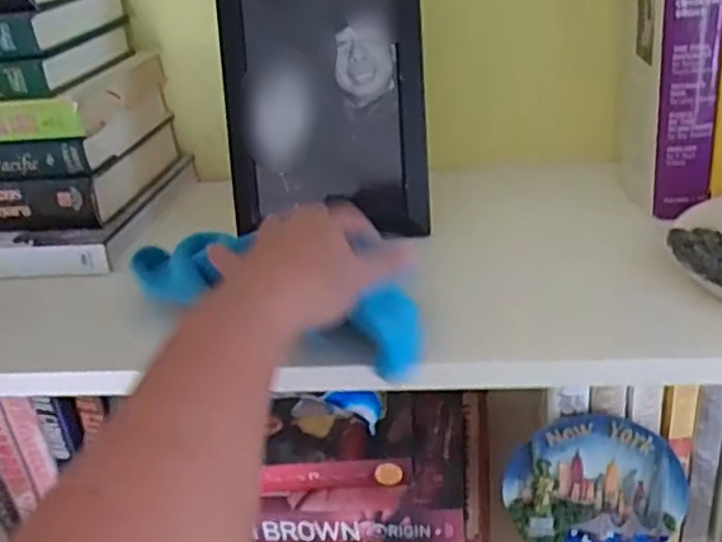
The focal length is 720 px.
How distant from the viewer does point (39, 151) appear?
0.550 metres

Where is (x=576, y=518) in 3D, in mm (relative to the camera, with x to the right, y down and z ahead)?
(176, 202, 578)

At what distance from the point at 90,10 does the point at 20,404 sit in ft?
1.102

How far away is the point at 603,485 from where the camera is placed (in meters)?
0.567

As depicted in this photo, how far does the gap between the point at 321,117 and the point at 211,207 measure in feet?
0.731

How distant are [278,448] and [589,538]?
0.878ft

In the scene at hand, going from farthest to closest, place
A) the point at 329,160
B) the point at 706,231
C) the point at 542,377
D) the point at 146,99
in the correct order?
1. the point at 146,99
2. the point at 329,160
3. the point at 706,231
4. the point at 542,377

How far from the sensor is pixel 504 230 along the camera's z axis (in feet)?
1.932

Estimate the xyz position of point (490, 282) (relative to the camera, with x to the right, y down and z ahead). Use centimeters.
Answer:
(10.6, 0.9, 58.0)

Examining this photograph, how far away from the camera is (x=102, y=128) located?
564mm

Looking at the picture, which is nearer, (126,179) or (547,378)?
(547,378)

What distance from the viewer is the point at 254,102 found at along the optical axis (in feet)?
1.790

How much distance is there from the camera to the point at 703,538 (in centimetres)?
61.1

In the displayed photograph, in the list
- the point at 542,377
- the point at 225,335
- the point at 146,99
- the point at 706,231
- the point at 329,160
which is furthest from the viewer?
the point at 146,99

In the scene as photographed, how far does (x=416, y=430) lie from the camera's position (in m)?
0.631

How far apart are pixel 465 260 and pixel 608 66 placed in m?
0.203

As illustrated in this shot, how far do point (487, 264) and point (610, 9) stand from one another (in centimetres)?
23.1

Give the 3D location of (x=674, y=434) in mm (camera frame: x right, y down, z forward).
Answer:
(250, 130, 560)

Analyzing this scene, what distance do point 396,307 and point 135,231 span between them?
0.283 metres

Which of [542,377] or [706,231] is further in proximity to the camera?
[706,231]

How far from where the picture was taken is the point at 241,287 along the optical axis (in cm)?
36.2

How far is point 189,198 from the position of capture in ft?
2.324
